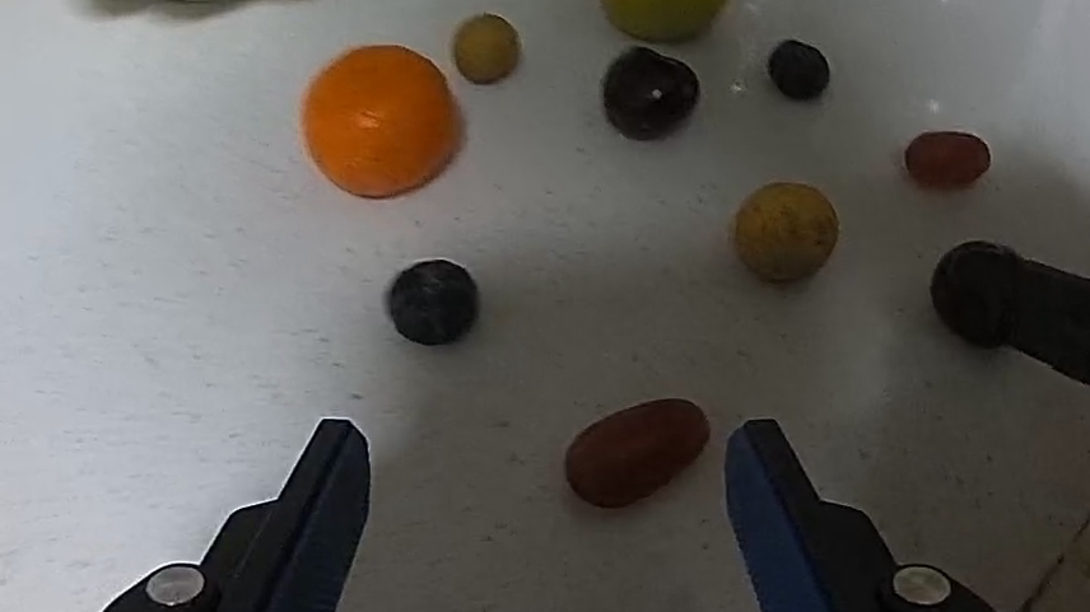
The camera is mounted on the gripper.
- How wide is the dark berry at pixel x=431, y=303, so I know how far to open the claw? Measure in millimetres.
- 22 mm
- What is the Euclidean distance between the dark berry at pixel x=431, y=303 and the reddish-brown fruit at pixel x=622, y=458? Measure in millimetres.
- 60 mm
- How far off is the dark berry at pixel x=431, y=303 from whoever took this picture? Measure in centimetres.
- 19 cm
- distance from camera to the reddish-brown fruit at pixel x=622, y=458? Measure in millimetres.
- 156 mm
